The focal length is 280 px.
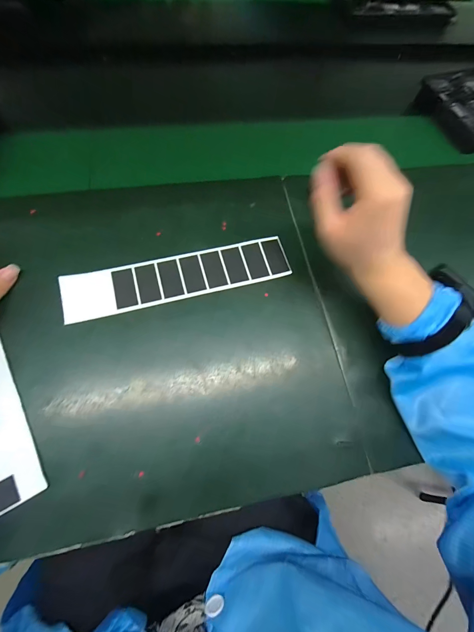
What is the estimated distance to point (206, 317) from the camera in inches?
12.71

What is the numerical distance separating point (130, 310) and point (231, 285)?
0.397 feet

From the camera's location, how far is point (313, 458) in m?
0.284

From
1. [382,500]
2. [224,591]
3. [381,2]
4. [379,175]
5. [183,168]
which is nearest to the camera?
[379,175]

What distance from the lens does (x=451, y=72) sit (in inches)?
20.13

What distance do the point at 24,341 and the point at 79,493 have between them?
16.3 cm

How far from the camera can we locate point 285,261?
1.169ft

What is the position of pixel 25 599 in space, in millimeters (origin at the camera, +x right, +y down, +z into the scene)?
(-276, 370, 363)

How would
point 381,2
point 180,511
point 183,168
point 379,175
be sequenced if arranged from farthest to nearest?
point 381,2 → point 183,168 → point 180,511 → point 379,175

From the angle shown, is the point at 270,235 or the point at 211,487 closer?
the point at 211,487

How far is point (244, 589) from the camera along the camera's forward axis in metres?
0.285

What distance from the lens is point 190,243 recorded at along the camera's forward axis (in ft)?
1.169

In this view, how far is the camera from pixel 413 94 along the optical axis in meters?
0.500

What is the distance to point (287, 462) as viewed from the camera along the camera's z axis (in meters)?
0.278

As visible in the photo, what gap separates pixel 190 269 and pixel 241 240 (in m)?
0.079

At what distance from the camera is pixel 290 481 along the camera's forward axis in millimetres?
274

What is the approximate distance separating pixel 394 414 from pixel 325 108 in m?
0.577

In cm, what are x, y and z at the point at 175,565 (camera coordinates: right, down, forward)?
(-8.0, 32.3, 36.0)

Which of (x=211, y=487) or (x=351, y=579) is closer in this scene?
(x=211, y=487)

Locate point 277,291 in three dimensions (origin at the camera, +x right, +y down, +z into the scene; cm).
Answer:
(5.0, -3.0, 34.5)

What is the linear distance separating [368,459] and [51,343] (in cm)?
35.3

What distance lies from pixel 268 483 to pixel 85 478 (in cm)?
17.4
